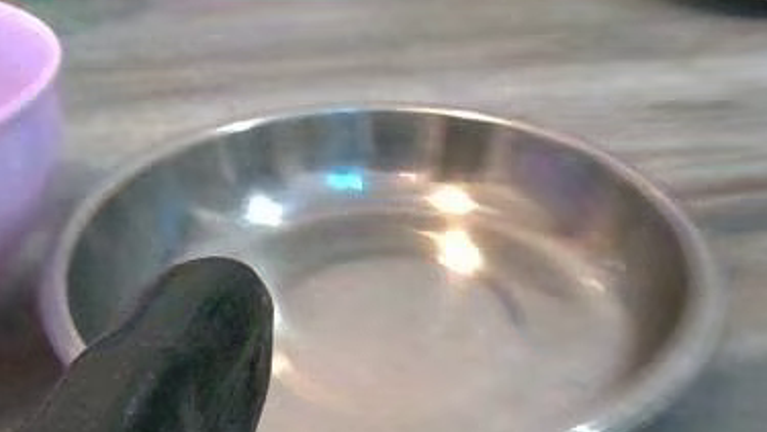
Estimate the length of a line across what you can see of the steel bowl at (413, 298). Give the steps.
Physical size ≈ 15.0 cm
Opposite edges: (41, 298), (725, 298)
Size in pixels = 725 - 41 = 684 px
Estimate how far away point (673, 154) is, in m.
0.322
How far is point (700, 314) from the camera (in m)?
0.186
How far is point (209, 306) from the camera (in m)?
0.086
